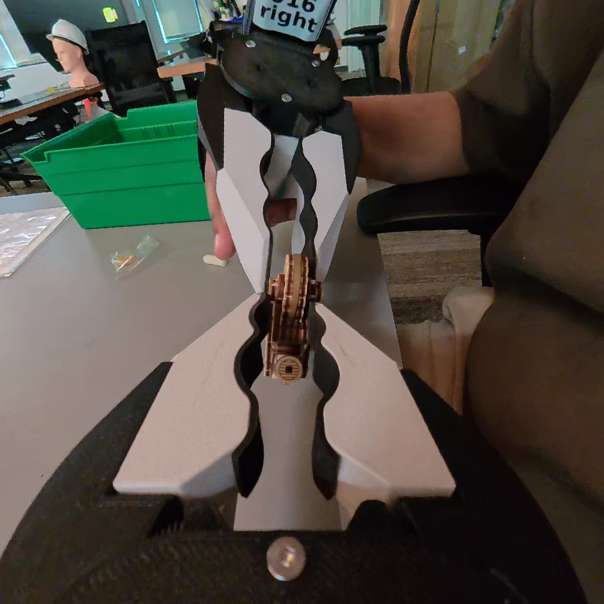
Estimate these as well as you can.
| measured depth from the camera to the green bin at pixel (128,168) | 0.400 metres |
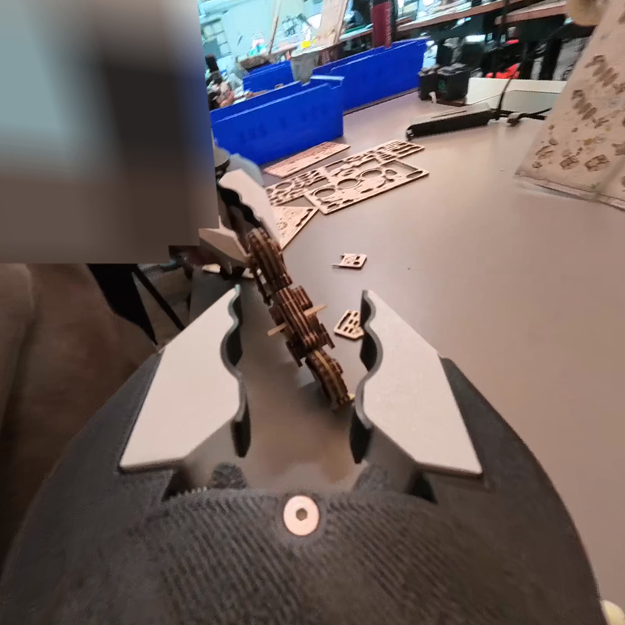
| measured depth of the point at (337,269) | 0.311 metres |
